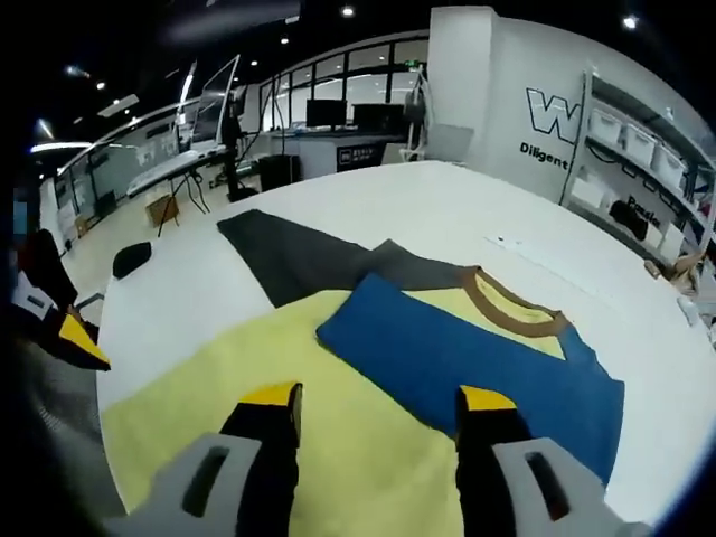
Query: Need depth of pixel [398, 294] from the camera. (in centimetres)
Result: 22.2 centimetres
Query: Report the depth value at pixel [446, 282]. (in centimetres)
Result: 24.6 centimetres
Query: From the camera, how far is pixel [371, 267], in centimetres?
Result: 25.2 centimetres
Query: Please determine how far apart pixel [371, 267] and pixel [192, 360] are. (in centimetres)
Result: 20.2 centimetres
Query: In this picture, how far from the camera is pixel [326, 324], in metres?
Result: 0.190 metres
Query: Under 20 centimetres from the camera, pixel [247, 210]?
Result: Nope
